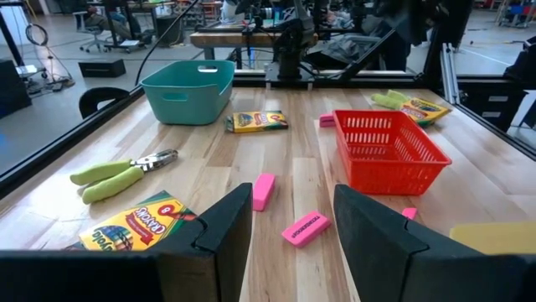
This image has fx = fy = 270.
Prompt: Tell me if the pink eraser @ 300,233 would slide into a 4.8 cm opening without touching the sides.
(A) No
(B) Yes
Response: B

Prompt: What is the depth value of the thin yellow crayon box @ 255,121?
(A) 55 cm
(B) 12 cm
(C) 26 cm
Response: A

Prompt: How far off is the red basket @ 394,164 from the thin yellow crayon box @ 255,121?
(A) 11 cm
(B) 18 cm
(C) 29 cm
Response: C

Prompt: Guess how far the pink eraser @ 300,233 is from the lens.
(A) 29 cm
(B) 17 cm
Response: A

